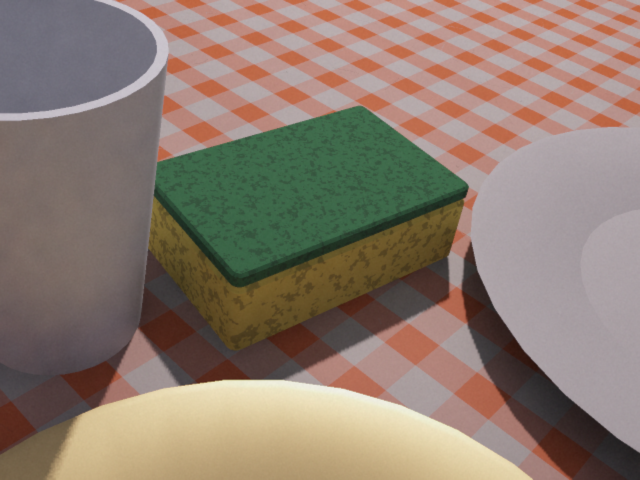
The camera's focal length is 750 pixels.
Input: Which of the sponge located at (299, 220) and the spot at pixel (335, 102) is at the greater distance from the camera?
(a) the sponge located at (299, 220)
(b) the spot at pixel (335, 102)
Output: (b) the spot at pixel (335, 102)
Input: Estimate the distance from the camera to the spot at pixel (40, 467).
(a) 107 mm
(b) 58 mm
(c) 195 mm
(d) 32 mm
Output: (c) 195 mm
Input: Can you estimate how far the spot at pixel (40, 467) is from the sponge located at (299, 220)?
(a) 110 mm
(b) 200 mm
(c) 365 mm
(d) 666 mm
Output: (a) 110 mm
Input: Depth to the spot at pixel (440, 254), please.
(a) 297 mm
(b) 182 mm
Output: (a) 297 mm
